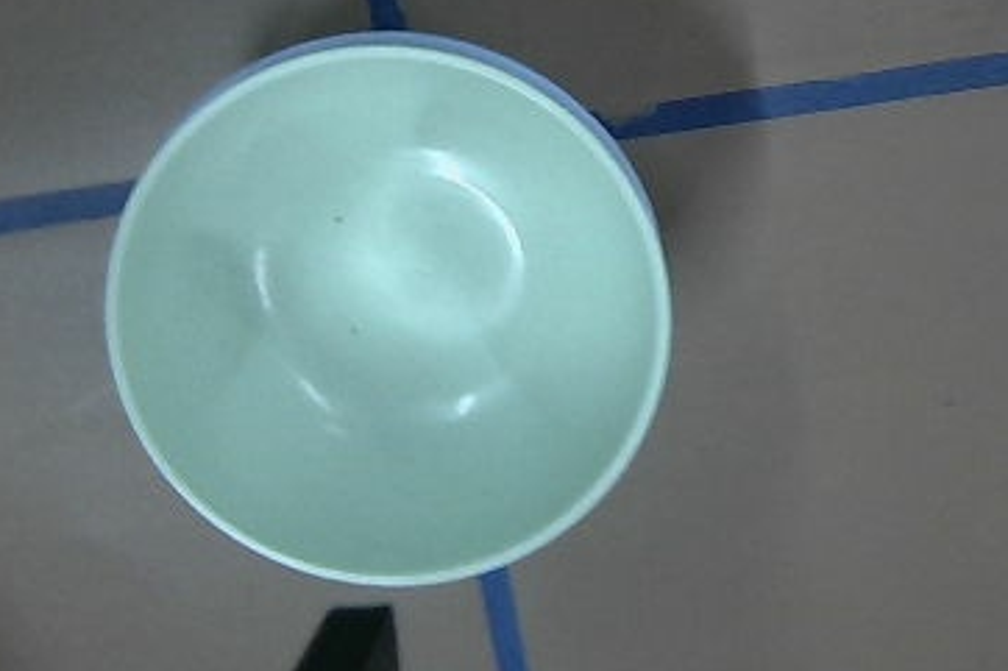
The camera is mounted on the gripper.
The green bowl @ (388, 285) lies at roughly 37.2 cm from the camera.
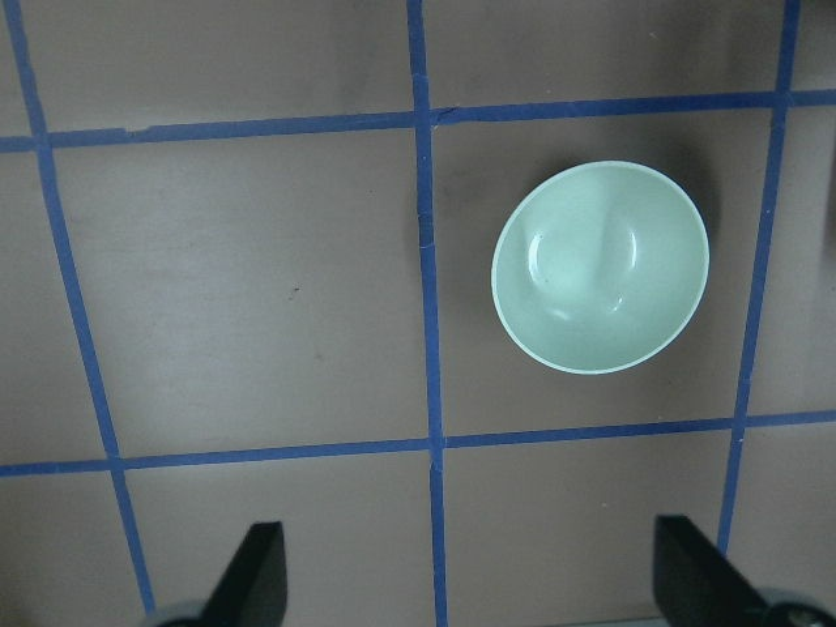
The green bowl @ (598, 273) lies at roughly 42.2 cm from the camera.
